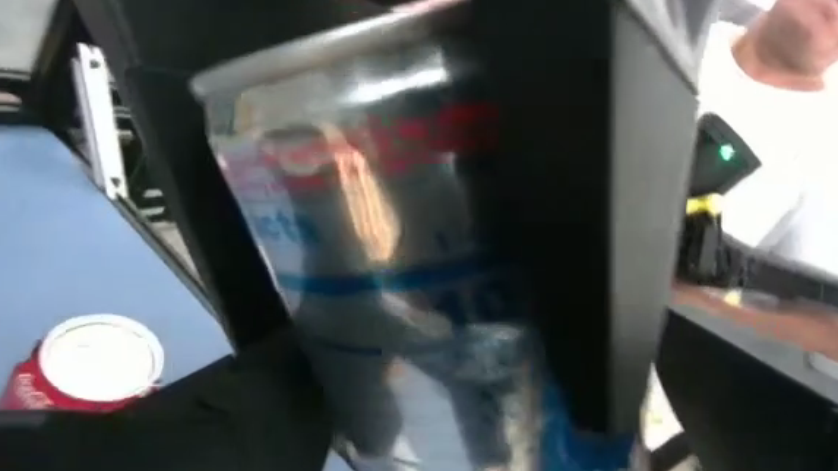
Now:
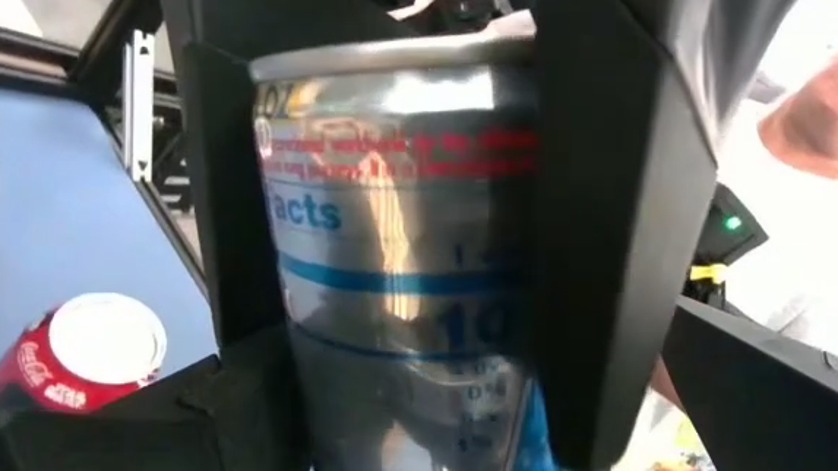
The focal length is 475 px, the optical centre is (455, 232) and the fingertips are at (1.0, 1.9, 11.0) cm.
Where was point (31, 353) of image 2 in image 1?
[28, 383]
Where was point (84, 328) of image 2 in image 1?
[76, 352]
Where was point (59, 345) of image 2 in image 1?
[52, 374]
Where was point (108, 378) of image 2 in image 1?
[110, 396]
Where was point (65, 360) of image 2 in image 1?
[61, 386]
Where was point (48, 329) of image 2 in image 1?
[39, 359]
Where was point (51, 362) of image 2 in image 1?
[49, 389]
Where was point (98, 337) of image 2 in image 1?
[92, 358]
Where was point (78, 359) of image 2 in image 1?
[75, 383]
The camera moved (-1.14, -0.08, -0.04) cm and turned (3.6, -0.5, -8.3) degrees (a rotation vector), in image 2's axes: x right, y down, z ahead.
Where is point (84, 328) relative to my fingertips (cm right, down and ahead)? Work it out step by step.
Same point in image 1: (76, 352)
Lens distortion: small
Corrected for the turn = (76, 352) rotated by (-3.6, 0.5, 8.3) degrees = (62, 327)
Shift in x = 62 - 84 = -22 px
Pixels from centre = 62 - 455 = -393 px
Depth = (focal length * move right - pixels from centre * move ahead) / shift = (475 * (-1.14) - (-393) * (-0.04)) / (-22) = (-541.5 - 15.72) / (-22) = -557.22 / (-22) = 25.3 cm
Right of the camera: about -20.1 cm
Down from the camera: about 5.2 cm
From the fingertips = (right, down, depth) - fingertips = (-20.1, 5.2, 25.3) - (1.0, 1.9, 11.0) = (-21.1, 3.3, 14.3) cm
Would the fingertips close on that exact spot? no
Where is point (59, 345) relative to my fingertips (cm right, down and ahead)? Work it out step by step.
Same point in image 1: (52, 374)
Lens distortion: small
Corrected for the turn = (52, 374) rotated by (-3.6, 0.5, 8.3) degrees = (34, 345)
Shift in x = 34 - 59 = -25 px
Pixels from centre = 34 - 455 = -421 px
Depth = (focal length * move right - pixels from centre * move ahead) / shift = (475 * (-1.14) - (-421) * (-0.04)) / (-25) = (-541.5 - 16.84) / (-25) = -558.34 / (-25) = 22.3 cm
Right of the camera: about -18.9 cm
Down from the camera: about 5.4 cm
From the fingertips = (right, down, depth) - fingertips = (-18.9, 5.4, 22.3) - (1.0, 1.9, 11.0) = (-19.9, 3.5, 11.3) cm
Would the fingertips close on that exact spot? no
